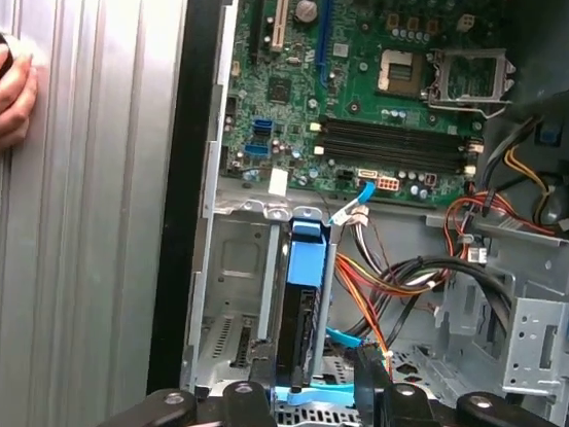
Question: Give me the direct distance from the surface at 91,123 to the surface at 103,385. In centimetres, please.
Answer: The distance is about 26.8 centimetres.

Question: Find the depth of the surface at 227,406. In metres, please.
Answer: 0.097 metres, roughly.

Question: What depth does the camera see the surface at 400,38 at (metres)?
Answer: That's 0.384 metres.

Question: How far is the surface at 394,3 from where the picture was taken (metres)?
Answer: It's about 0.381 metres away.

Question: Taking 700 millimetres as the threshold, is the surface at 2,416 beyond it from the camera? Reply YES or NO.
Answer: NO

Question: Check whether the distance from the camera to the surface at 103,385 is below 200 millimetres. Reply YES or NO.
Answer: NO

